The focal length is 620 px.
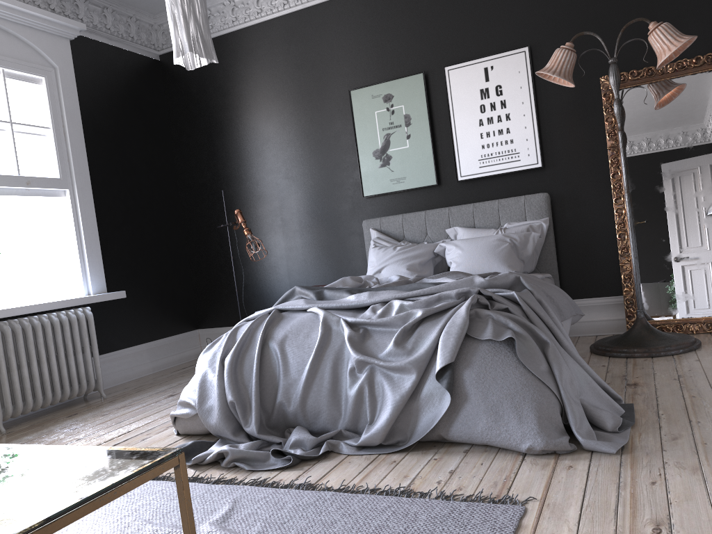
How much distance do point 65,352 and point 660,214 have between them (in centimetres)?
507

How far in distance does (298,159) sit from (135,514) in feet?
14.6

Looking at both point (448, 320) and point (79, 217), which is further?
point (79, 217)

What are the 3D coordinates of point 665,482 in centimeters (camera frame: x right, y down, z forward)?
(116, 76, 232)

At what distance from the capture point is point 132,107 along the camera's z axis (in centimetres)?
663

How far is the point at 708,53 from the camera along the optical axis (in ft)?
16.0

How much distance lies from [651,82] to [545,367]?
10.7ft

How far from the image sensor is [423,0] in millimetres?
5775

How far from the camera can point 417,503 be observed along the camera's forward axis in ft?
7.86

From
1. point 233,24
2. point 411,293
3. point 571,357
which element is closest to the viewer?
point 571,357

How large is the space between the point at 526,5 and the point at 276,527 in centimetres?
488

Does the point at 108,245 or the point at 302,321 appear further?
the point at 108,245

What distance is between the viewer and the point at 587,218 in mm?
5370

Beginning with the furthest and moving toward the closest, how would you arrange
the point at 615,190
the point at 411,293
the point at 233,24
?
the point at 233,24
the point at 615,190
the point at 411,293

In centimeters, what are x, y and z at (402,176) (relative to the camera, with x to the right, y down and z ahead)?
(45, -100, 598)

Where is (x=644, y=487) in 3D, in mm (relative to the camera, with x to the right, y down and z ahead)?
(1076, 774, 2297)

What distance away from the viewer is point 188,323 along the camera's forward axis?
7.10m

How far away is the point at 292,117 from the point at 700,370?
4.47 m

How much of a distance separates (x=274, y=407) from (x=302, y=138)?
3730mm

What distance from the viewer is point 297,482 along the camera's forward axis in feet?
9.18

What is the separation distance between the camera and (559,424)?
2.79 m

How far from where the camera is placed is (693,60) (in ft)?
16.0

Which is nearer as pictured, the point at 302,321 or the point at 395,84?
the point at 302,321
